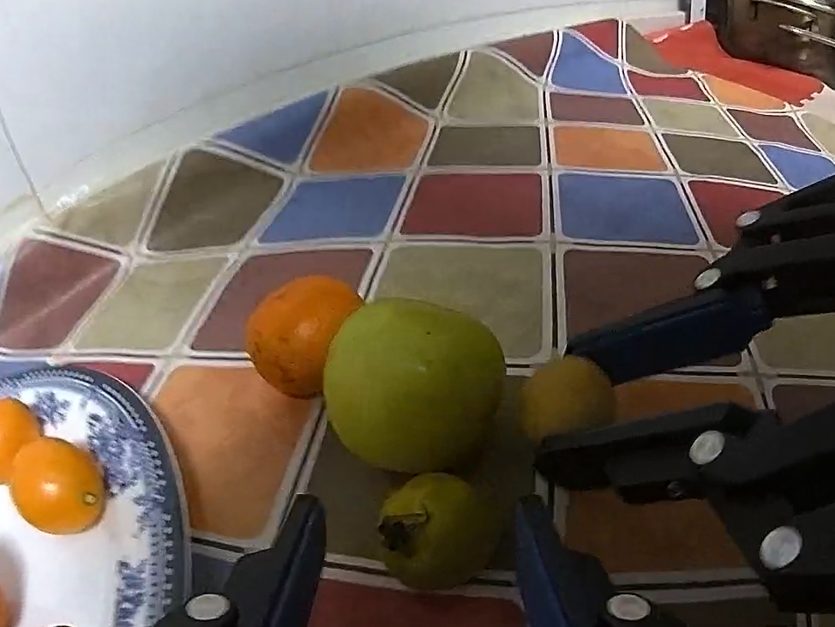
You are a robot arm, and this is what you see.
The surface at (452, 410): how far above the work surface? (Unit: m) 0.030 metres
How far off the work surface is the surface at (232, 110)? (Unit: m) 0.048 metres
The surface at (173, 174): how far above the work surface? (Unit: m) 0.034 metres
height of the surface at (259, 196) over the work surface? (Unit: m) 0.000 metres
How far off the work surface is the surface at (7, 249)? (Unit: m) 0.044 metres
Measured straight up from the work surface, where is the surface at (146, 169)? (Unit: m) 0.042 metres
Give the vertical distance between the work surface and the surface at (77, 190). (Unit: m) 0.046 metres
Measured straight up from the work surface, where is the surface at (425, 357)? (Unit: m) 0.041 metres
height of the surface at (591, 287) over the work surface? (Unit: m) 0.000 metres
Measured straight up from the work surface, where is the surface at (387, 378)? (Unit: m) 0.039 metres
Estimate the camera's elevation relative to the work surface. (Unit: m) 0.132 metres
